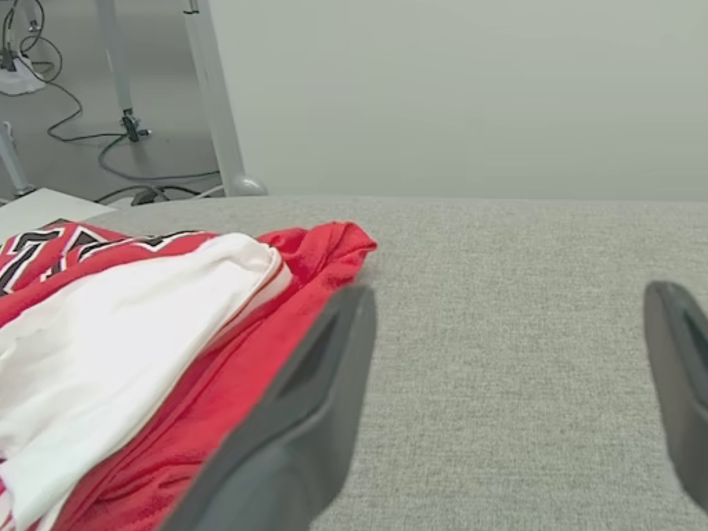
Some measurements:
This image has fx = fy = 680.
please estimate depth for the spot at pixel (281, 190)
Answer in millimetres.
724 mm
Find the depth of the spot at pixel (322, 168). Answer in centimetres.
70.1 cm
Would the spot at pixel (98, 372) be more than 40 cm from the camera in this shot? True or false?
false
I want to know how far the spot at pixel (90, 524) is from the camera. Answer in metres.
0.232 m
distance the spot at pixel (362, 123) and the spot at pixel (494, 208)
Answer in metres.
0.274 m
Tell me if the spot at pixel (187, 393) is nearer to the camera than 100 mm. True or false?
false
